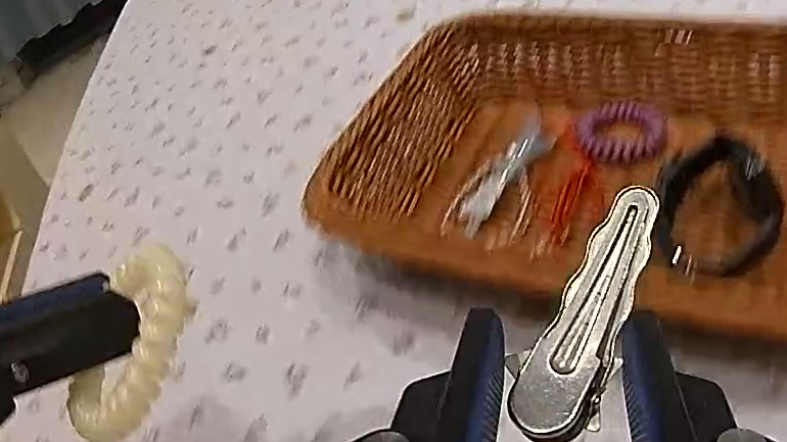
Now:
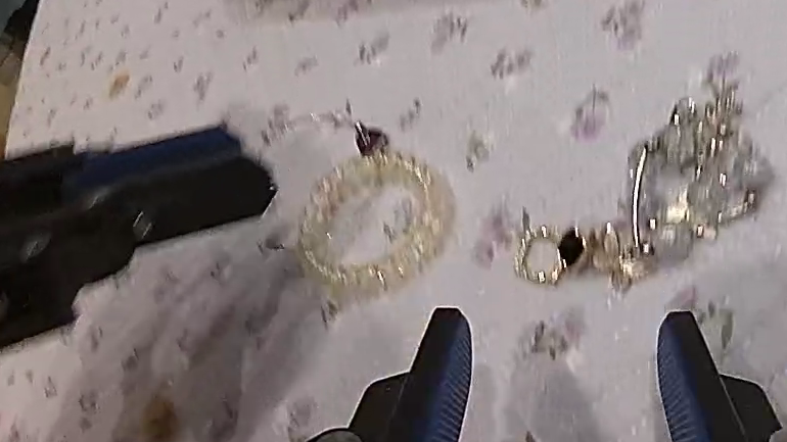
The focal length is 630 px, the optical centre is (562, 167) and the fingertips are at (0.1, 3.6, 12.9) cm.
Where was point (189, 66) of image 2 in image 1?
[277, 343]
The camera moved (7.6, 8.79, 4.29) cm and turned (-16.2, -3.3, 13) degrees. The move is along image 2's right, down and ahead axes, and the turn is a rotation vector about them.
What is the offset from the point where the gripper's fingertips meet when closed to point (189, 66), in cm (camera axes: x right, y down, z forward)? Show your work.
Match in image 1: (277, 343)
Lens distortion: too large to triangulate
Estimated depth ≈ 28.4 cm
Right of the camera ≈ -19.5 cm
Down from the camera ≈ -5.3 cm
From the fingertips = (right, down, depth) − fingertips = (-19.5, -5.3, 28.4) − (0.1, 3.6, 12.9) = (-19.6, -8.9, 15.5) cm
If I closed now, would that point be between the fingertips? no
